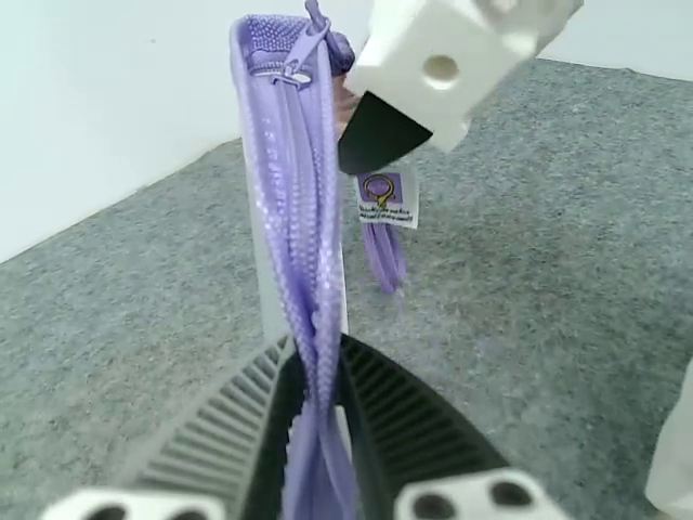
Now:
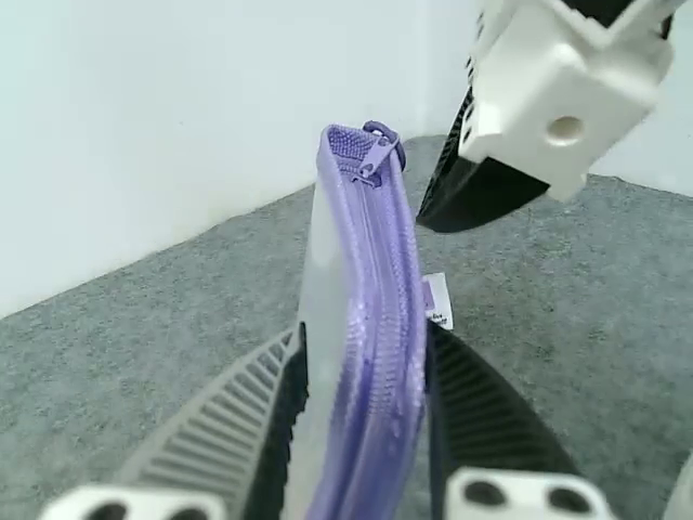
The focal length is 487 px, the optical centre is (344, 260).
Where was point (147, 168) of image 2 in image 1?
[125, 95]
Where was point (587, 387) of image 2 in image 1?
[596, 288]
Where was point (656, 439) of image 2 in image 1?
[668, 335]
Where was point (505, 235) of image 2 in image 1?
[509, 140]
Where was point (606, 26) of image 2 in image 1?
out of view
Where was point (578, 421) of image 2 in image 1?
[587, 323]
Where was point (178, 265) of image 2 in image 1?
[170, 198]
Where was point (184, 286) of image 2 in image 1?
[179, 218]
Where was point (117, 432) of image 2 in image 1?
[126, 365]
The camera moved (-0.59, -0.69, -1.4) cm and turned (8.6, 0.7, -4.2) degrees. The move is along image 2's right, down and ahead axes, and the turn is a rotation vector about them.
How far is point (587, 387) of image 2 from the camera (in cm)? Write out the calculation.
In image 1: (596, 288)
Lens distortion: small
Corrected for the turn = (596, 288) rotated by (-8.6, -0.7, 4.2) degrees = (589, 381)
Disparity in y = 381 - 387 = -6 px, too small to triangulate
Depth by eye ≈ 34.7 cm
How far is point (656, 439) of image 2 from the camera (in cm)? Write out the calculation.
In image 1: (668, 335)
Lens distortion: small
Corrected for the turn = (668, 335) rotated by (-8.6, -0.7, 4.2) degrees = (663, 436)
Disparity in x = 663 - 656 = 7 px, too small to triangulate
Depth by eye ≈ 30.8 cm
